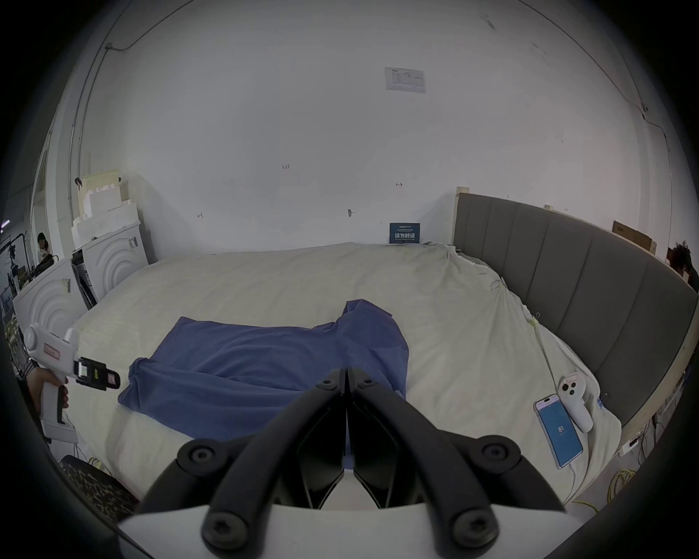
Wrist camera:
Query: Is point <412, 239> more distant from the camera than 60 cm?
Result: Yes
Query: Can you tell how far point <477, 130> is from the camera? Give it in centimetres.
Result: The camera sees point <477, 130> at a depth of 84.7 cm.
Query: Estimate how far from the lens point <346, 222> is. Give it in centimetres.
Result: Point <346, 222> lies at roughly 112.8 cm from the camera.
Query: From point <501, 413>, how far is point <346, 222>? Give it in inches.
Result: Point <346, 222> lies at a distance from point <501, 413> of about 42.5 in.
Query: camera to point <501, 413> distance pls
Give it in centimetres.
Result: The distance from the camera to point <501, 413> is 24.4 cm.
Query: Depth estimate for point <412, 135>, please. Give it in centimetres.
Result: In camera coordinates, point <412, 135> has a depth of 90.3 cm.
